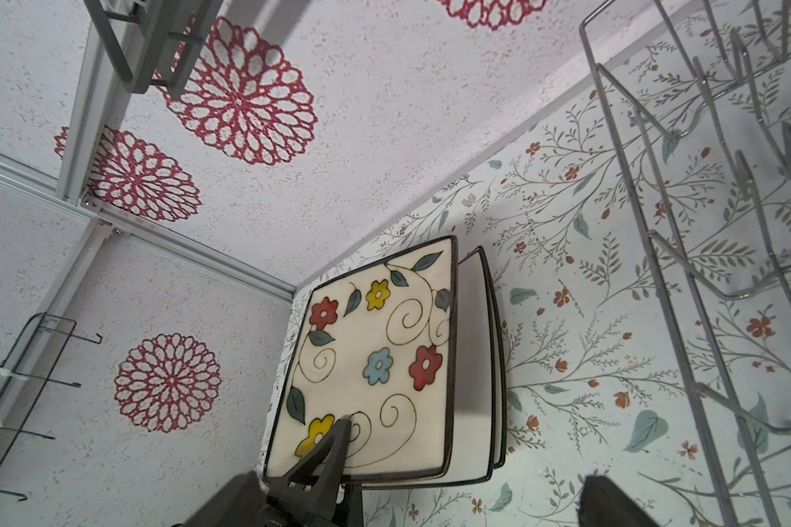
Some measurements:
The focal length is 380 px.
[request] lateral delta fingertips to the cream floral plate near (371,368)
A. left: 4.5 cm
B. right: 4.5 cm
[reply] A
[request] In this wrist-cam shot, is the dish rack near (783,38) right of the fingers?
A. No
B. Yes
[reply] B
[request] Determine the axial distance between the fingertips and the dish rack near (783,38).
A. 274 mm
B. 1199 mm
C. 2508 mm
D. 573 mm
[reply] A
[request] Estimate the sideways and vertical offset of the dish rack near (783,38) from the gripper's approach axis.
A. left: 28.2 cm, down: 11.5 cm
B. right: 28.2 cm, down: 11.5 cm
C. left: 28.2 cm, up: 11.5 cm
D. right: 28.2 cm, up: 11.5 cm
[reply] D
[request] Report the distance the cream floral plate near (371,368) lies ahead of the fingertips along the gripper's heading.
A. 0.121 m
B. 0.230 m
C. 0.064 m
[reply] B
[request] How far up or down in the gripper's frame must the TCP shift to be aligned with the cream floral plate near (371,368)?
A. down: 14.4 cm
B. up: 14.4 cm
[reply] A
